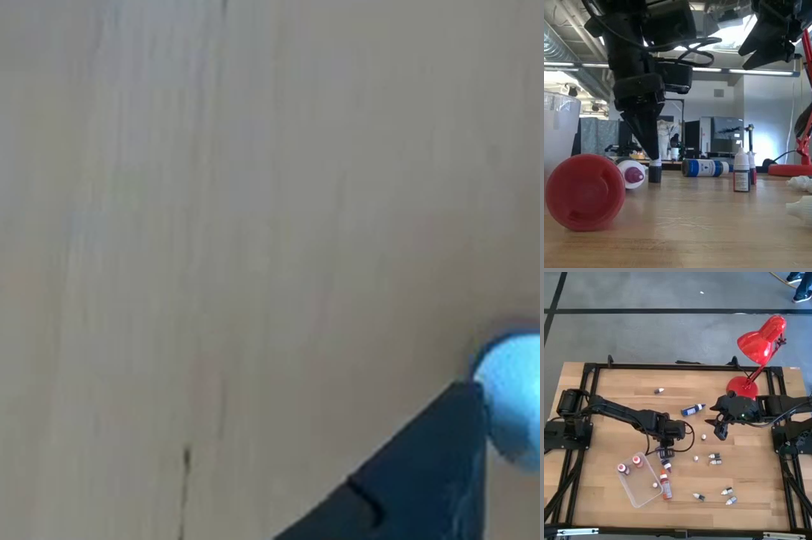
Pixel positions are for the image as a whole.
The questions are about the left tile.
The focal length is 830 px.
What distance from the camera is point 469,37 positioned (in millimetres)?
134

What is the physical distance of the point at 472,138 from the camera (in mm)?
135

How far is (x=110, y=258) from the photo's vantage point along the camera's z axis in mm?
152

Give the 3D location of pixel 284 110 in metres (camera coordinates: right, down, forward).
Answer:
(0.003, -0.027, 0.143)

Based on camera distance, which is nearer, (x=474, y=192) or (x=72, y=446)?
(x=474, y=192)

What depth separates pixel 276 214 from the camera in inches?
5.68

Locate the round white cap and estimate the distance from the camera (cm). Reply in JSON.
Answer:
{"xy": [538, 398], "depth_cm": 9.8}

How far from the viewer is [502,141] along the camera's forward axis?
13.3 centimetres

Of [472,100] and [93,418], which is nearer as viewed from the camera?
[472,100]

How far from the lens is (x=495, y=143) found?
0.134m

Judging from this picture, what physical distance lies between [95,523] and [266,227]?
6.1cm

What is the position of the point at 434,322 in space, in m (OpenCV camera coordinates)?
(0.028, 0.009, 0.138)

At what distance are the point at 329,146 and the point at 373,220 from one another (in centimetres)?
1.5

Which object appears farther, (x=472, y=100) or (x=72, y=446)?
(x=72, y=446)

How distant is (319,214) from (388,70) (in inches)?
1.07

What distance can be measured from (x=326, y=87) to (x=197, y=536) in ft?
0.267

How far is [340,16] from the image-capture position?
140 mm

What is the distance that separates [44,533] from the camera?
0.518 ft
